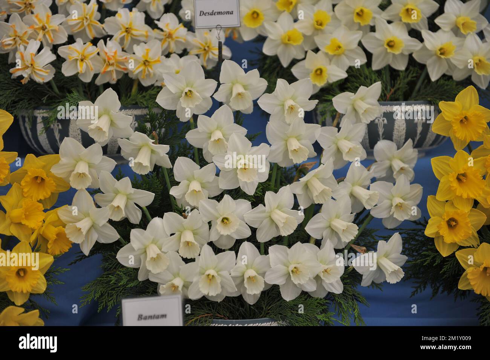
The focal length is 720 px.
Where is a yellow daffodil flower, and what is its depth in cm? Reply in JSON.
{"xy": [452, 225], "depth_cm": 109.5}
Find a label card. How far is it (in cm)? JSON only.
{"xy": [153, 311], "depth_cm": 91.5}
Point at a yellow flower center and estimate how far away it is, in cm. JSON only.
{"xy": [467, 183], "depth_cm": 107.8}
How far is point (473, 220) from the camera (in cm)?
109.7
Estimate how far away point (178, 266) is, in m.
1.031
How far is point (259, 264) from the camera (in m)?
1.035
